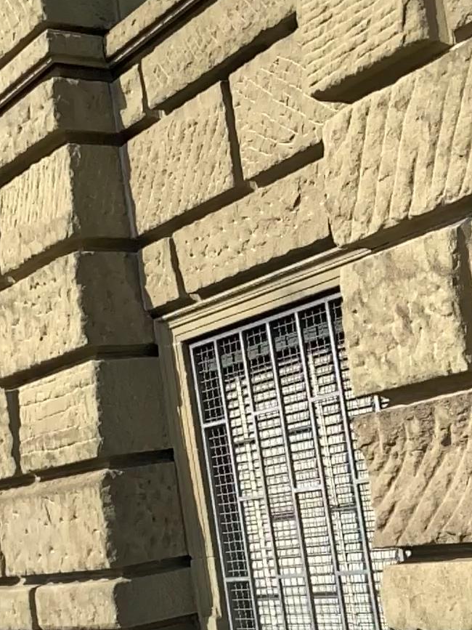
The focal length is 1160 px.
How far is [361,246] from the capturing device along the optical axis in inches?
150

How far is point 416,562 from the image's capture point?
3.60m

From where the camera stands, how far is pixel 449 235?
140 inches

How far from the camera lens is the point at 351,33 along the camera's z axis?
12.7 feet

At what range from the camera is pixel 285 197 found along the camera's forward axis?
4706 mm

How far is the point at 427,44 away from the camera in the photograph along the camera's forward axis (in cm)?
363

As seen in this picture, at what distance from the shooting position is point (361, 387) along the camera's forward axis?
375 cm
